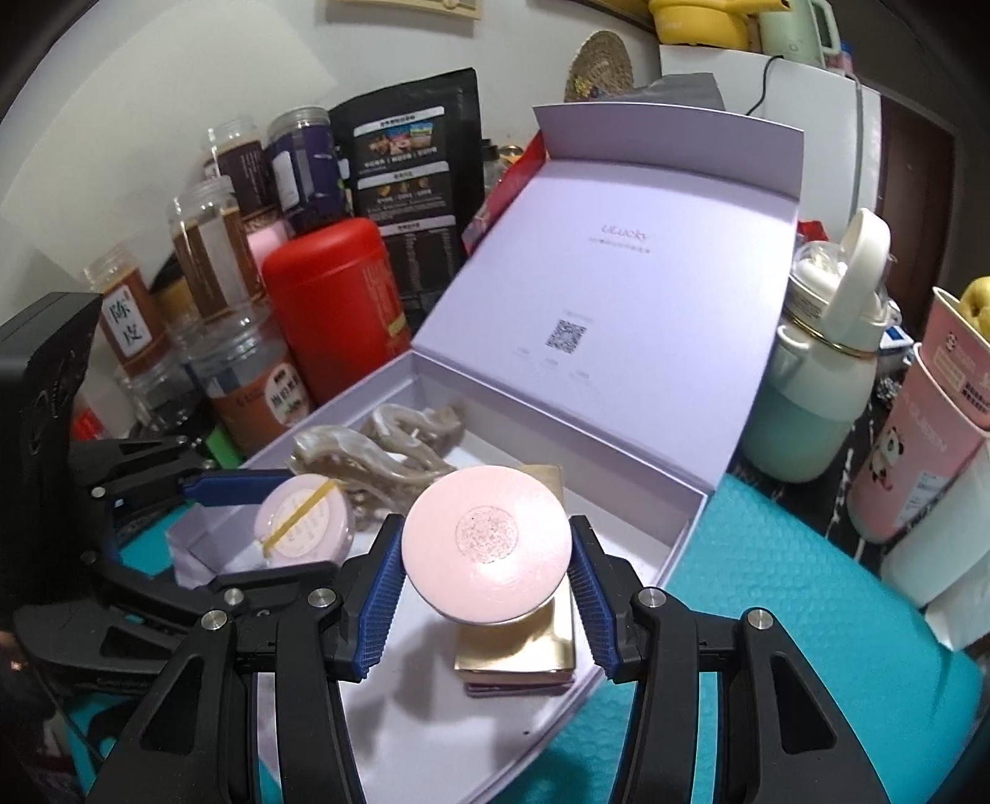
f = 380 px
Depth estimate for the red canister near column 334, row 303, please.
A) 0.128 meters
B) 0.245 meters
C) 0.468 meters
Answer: B
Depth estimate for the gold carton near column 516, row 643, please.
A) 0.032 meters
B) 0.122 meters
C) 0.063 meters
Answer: B
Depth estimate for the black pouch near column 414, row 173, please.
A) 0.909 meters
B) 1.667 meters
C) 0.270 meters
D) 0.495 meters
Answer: C
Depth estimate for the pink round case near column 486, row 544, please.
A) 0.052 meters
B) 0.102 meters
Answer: B
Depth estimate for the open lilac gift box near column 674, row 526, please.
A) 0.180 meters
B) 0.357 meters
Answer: A
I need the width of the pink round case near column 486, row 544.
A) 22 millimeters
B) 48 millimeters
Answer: B
